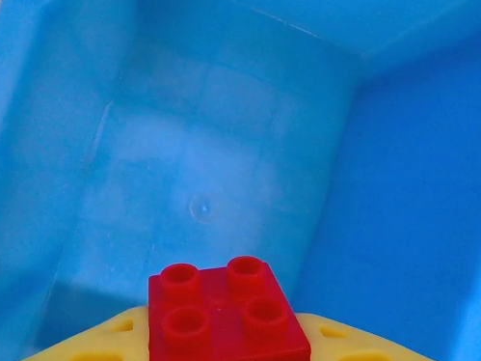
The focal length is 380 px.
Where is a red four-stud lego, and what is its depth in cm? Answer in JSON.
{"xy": [224, 333], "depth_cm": 6.6}
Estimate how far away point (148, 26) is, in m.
0.19
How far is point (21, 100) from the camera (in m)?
0.09
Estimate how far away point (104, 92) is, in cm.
17.5
